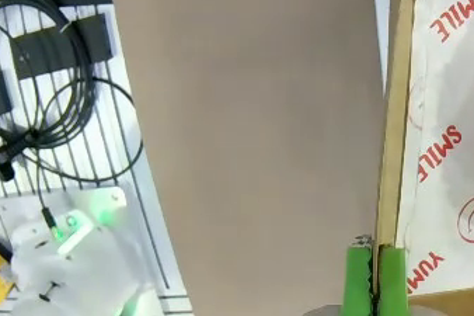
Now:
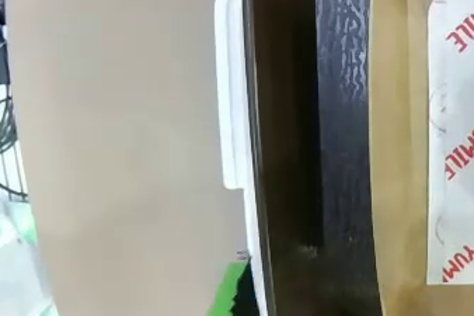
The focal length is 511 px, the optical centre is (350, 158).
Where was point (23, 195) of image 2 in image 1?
[97, 181]
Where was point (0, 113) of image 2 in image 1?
[64, 100]
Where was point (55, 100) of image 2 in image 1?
[181, 59]
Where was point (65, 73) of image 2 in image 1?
[192, 31]
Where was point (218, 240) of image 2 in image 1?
[367, 167]
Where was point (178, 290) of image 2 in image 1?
[325, 225]
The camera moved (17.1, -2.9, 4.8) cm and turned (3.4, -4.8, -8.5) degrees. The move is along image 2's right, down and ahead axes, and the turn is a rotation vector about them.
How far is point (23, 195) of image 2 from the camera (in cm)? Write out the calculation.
In image 1: (97, 181)
Lens distortion: too large to triangulate
Estimated depth ≈ 63.0 cm
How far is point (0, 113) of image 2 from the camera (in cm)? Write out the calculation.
In image 1: (64, 100)
Lens distortion: too large to triangulate
Estimated depth ≈ 59.0 cm
